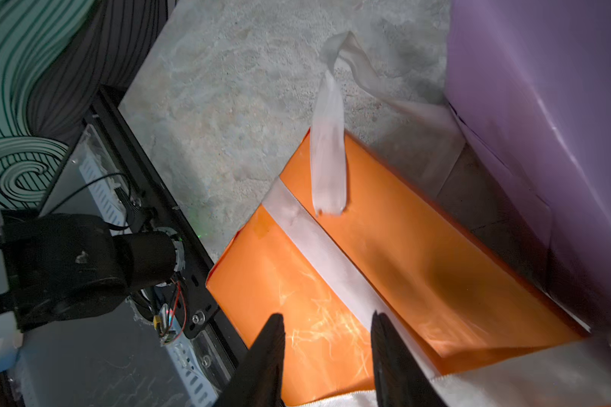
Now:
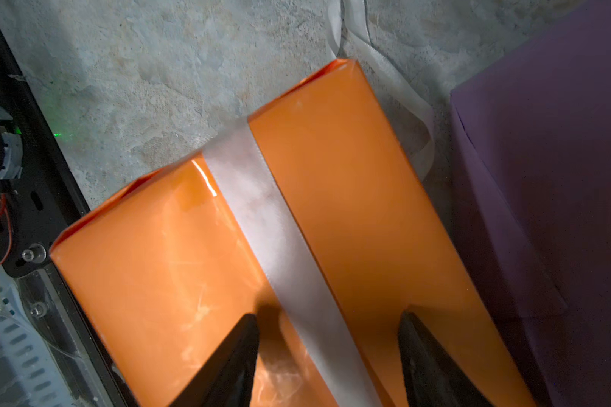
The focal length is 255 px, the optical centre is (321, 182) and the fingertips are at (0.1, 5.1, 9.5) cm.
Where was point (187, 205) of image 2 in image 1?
[260, 235]
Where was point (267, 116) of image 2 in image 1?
[287, 169]
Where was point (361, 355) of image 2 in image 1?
[391, 309]
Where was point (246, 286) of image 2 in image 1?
[302, 275]
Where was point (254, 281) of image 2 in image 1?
[306, 270]
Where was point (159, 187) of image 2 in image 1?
[246, 230]
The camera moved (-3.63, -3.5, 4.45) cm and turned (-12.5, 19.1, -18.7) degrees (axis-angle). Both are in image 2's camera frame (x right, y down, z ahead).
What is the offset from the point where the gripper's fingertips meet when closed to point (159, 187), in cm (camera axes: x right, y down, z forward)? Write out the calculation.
Same point in image 1: (246, 230)
Lens distortion: small, but non-square pixels can throw off triangulation
Estimated depth ≈ 9.5 cm
Right of the camera = (x - centre x) * depth / focal length = (159 - 321) * 9.5 / 255 = -6.0 cm
Down from the camera = (y - centre y) * depth / focal length = (187 - 182) * 9.5 / 255 = 0.2 cm
Offset = (right, down, depth) - fingertips = (-6.0, 0.2, 9.5) - (0.1, 5.1, 9.5) = (-6.1, -4.9, 0.0) cm
Is that point where the fingertips would close? no
